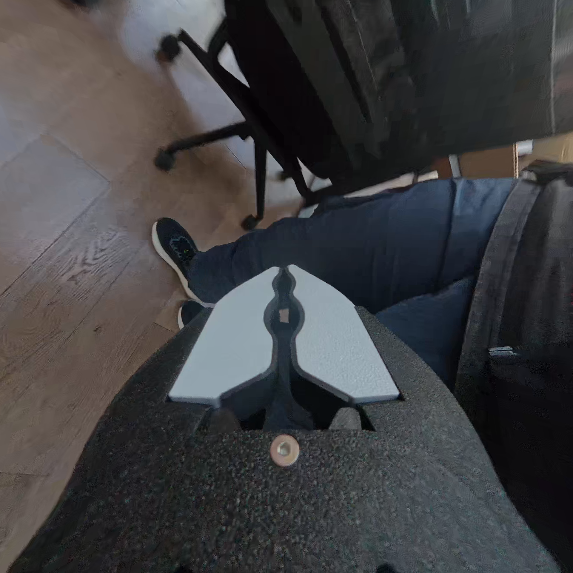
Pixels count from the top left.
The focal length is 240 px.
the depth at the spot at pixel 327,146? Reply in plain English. Around 69cm.
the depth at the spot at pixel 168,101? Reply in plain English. Around 85cm.
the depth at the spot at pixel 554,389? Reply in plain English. Around 15cm.
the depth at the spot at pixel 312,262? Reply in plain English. Around 32cm.
